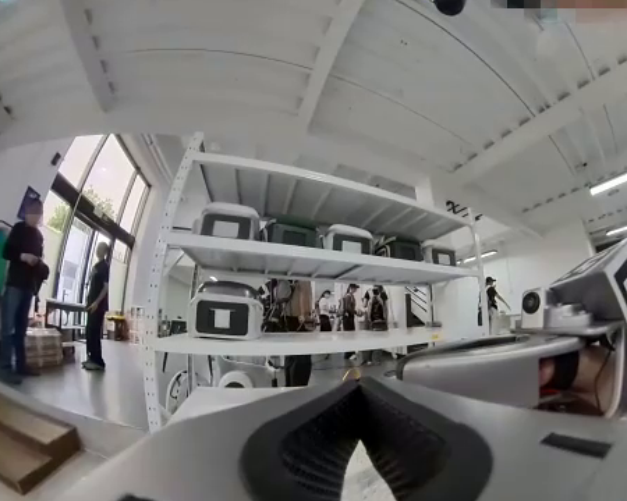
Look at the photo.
[request] What's the length of the vector from point (258,265) to point (509,134)?
A. 2.55 m B. 4.29 m C. 1.51 m
[reply] A. 2.55 m
[request] I'd like to know the distance between point (454,221) and point (498,311).
A. 2.01 m B. 6.33 m C. 3.56 m D. 11.25 m
[reply] C. 3.56 m
[request] Tell me the distance between point (310,181) and point (428,128).
A. 1.49 m B. 0.71 m
[reply] A. 1.49 m
[request] How far away from the viewer does point (428,128) sit?
A. 1.69 m B. 0.59 m C. 2.86 m D. 1.00 m
[reply] A. 1.69 m
[request] Camera distance of point (310,181)?
A. 2.12 m B. 4.26 m C. 0.53 m D. 1.06 m
[reply] D. 1.06 m
[request] Need to know the nearer one: point (509,134) or point (258,265).
A. point (258,265) B. point (509,134)
[reply] A. point (258,265)
